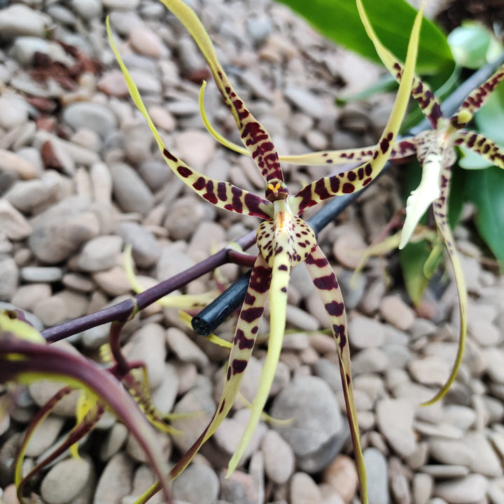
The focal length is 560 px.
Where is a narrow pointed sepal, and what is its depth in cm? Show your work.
Pixel: (458, 278)
Edges: (445, 393), (447, 166)
Span in the image = √((447 - 445)² + (393 - 166)²) = 227 px
Physical span ≈ 9.4 cm
Depth = focal length · physical span / span in the image = 560 · 9.4 / 227 = 23.2 cm
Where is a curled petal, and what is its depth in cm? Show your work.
Pixel: (190, 175)
Edges: (106, 21), (260, 217)
Span in the image = √((260 - 106)² + (217 - 21)²) = 249 px
Physical span ≈ 9.2 cm
Depth = focal length · physical span / span in the image = 560 · 9.2 / 249 = 20.7 cm
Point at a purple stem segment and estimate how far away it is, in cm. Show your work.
Pixel: (146, 295)
Edges: (47, 341), (253, 241)
Span in the image = √((253 - 47)² + (341 - 241)²) = 229 px
Physical span ≈ 8.3 cm
Depth = focal length · physical span / span in the image = 560 · 8.3 / 229 = 20.3 cm
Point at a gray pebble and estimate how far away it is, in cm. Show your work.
Pixel: (308, 415)
Edges: (299, 377), (315, 451)
Span in the image = √((315 - 299)² + (451 - 377)²) = 76 px
Physical span ≈ 3.9 cm
Depth = focal length · physical span / span in the image = 560 · 3.9 / 76 = 28.7 cm
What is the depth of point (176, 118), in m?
0.402
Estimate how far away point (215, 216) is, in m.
0.376
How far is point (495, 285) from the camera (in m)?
0.405
